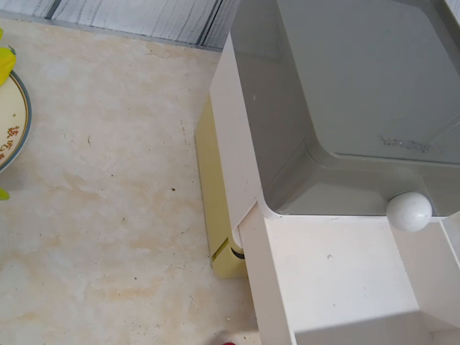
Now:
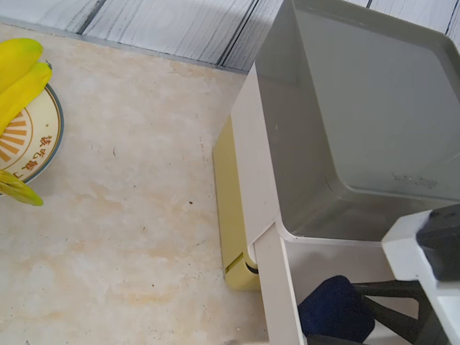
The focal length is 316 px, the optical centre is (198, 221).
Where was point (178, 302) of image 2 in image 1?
[163, 294]
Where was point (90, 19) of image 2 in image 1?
[58, 1]
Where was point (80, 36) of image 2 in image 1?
[49, 21]
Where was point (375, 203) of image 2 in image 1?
[363, 171]
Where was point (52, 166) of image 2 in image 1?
[21, 158]
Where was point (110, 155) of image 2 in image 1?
[85, 144]
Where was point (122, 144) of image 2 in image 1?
[97, 132]
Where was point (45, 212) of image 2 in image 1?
[15, 207]
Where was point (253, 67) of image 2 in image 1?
[229, 37]
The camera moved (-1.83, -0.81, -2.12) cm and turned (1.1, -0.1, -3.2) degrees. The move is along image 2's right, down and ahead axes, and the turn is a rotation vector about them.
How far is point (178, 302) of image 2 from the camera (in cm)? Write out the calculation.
In image 1: (163, 294)
Lens distortion: small, but non-square pixels can throw off triangulation
Depth ≈ 36.0 cm
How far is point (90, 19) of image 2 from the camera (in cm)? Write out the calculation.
In image 1: (58, 1)
Lens distortion: small, but non-square pixels can throw off triangulation
Depth ≈ 46.8 cm
